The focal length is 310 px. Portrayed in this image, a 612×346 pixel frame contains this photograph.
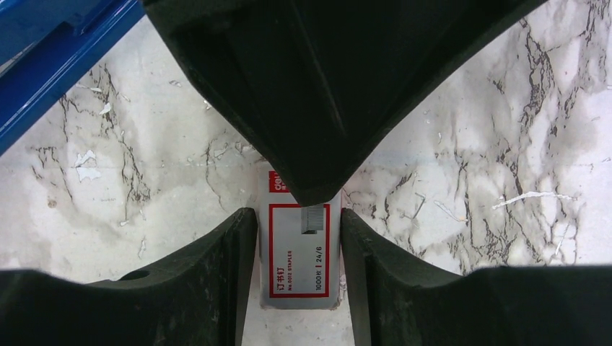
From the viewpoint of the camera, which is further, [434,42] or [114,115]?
[114,115]

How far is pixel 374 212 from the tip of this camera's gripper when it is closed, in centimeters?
3.9

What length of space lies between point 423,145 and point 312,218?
6.5 cm

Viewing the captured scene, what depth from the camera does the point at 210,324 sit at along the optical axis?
0.264ft

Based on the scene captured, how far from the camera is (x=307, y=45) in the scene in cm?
6.7

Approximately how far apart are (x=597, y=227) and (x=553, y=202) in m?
0.027

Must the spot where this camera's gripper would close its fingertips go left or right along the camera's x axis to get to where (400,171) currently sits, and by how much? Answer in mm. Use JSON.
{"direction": "right", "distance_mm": 51}

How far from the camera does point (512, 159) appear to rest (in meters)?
0.153

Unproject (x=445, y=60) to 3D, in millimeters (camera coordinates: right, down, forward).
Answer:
(30, -25, 68)

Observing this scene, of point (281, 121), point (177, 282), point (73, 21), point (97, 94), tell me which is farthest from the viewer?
point (97, 94)

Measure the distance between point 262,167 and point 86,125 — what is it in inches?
3.51

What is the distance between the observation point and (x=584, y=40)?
0.148 meters

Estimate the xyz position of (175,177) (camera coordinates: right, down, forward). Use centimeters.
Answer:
(-6.4, 0.1, 15.1)

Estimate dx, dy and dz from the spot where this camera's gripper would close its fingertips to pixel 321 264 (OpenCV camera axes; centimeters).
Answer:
(1.1, 2.1, -0.9)

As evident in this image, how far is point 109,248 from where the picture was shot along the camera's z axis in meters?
0.154

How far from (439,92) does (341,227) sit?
80mm

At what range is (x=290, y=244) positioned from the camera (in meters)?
0.139

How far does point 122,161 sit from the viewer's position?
0.150m

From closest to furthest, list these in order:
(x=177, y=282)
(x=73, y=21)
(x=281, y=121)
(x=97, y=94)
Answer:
(x=177, y=282) → (x=281, y=121) → (x=73, y=21) → (x=97, y=94)

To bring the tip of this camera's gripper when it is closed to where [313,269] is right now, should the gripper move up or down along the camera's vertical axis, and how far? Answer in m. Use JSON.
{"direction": "down", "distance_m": 0.024}

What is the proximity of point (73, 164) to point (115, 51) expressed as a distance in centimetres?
5.8

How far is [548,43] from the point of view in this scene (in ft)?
0.484

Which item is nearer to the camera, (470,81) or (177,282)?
(177,282)

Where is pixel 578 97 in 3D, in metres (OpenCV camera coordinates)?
(0.132, -0.038, 0.151)

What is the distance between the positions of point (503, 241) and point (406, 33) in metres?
0.136

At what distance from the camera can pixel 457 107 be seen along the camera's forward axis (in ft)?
0.492

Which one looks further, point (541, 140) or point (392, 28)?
point (541, 140)
